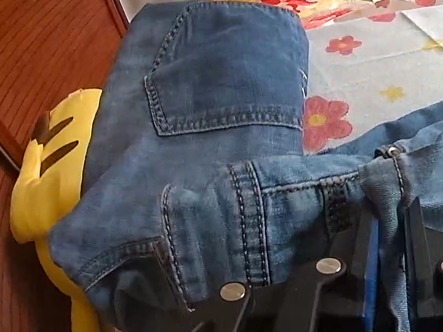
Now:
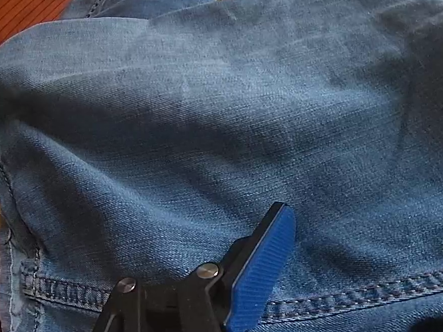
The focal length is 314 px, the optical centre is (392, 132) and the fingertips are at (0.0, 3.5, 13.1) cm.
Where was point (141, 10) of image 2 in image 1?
[243, 67]
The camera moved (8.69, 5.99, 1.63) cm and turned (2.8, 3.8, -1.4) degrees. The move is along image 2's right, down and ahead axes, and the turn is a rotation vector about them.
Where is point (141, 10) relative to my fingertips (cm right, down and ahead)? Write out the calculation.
In image 1: (243, 67)
Lens distortion: too large to triangulate
Depth ≈ 18.1 cm
Right of the camera ≈ -20.7 cm
Down from the camera ≈ -10.0 cm
From the fingertips = (right, down, depth) − fingertips = (-20.7, -10.0, 18.1) − (0.0, 3.5, 13.1) = (-20.7, -13.5, 5.0) cm
Between the fingers? no
